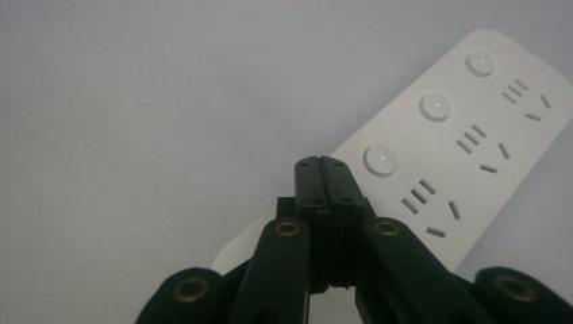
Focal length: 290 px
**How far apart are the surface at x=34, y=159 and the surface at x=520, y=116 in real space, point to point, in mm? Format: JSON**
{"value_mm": 254}

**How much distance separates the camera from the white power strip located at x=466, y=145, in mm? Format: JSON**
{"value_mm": 144}

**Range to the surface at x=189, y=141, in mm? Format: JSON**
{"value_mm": 163}

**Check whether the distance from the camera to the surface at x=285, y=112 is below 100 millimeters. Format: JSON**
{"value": false}

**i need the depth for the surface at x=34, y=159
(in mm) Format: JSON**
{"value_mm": 151}

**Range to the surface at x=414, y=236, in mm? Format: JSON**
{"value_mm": 67}

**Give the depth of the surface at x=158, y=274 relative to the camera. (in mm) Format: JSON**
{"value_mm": 135}

